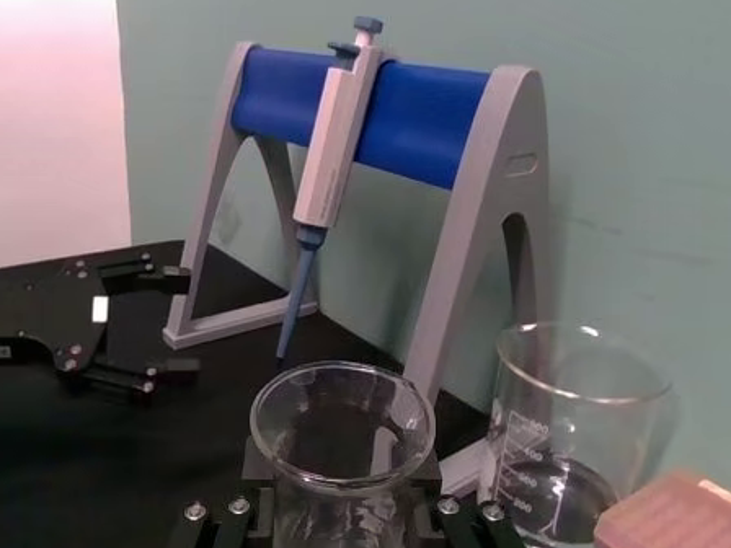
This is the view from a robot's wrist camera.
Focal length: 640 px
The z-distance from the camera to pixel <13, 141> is 95.1 cm.
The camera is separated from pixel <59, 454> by 43.2 cm.
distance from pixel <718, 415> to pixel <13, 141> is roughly 98.1 cm
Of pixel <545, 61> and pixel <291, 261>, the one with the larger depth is pixel <291, 261>.
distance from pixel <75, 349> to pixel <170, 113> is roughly 63.9 cm
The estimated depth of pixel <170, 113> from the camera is 90.0 cm.
